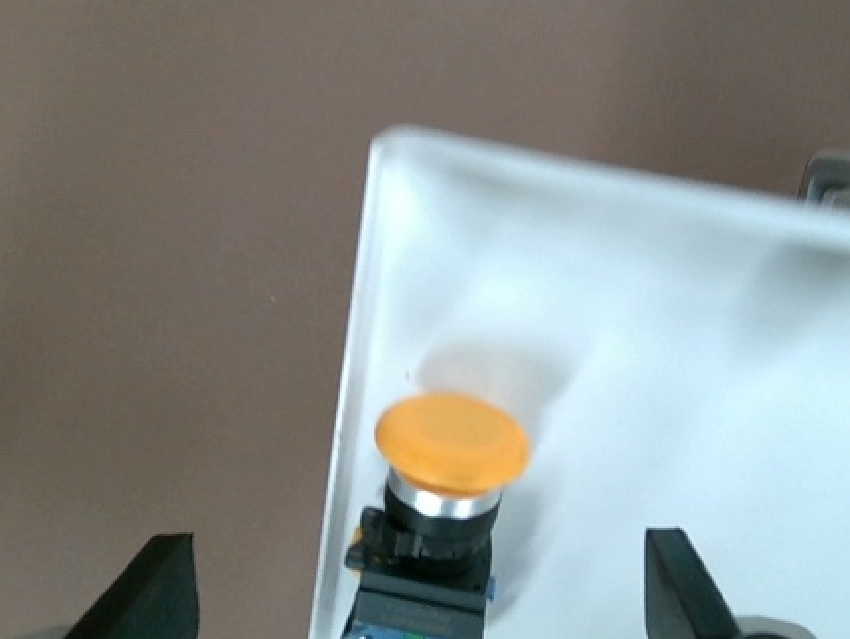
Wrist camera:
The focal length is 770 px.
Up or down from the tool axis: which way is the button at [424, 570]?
down
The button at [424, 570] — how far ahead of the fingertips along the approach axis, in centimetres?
roughly 9.6 centimetres
